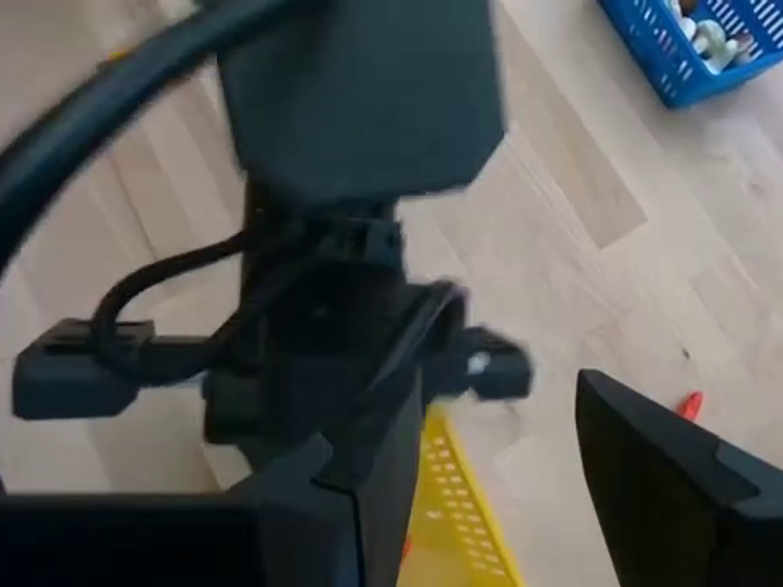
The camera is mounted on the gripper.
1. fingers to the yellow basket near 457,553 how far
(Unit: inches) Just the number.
8.8
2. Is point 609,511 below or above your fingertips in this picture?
below
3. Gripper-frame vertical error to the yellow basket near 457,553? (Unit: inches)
down 7.2
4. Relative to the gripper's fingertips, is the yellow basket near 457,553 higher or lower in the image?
lower
